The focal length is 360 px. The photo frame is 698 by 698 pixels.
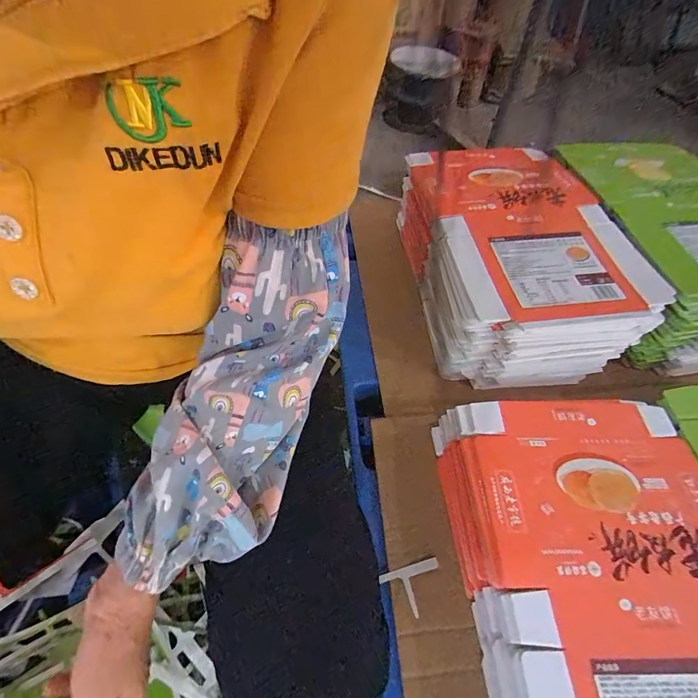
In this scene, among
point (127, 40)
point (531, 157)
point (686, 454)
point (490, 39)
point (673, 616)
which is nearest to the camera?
point (127, 40)

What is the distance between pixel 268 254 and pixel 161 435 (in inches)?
6.88

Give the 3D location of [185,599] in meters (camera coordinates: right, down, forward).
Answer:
(-0.206, 0.317, 0.460)

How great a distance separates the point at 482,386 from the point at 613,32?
3.209 feet

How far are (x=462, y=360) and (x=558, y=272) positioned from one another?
18.9cm

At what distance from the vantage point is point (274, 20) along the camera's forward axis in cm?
13.6

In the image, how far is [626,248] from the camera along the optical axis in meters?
0.560

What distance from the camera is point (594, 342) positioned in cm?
48.9

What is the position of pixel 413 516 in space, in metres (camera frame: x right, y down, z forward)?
(0.092, 0.238, 0.517)

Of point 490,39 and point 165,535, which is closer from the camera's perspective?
point 165,535

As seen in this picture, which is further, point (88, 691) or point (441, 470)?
point (441, 470)

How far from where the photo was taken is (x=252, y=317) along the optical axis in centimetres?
23.8

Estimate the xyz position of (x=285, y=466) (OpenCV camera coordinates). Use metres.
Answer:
(-0.051, 0.095, 0.294)

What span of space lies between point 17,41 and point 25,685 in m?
0.548

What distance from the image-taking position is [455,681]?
15.72 inches

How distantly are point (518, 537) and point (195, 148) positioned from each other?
1.551 ft

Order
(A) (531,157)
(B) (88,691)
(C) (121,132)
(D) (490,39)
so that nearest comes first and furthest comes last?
(C) (121,132) < (B) (88,691) < (A) (531,157) < (D) (490,39)

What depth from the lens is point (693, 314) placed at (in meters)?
0.509

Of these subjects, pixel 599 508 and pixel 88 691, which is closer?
pixel 88 691

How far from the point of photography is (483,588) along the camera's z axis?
42.0 centimetres

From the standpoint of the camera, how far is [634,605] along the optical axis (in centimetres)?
38.1

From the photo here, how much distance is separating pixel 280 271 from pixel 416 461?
0.427m

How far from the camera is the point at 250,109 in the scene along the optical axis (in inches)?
6.19
